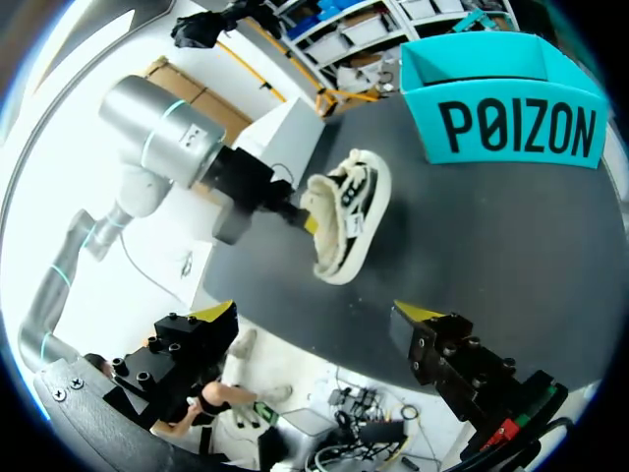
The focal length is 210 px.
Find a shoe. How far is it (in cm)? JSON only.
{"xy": [348, 199], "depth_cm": 30.9}
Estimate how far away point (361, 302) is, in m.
0.30
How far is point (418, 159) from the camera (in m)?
0.35
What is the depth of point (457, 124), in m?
0.22
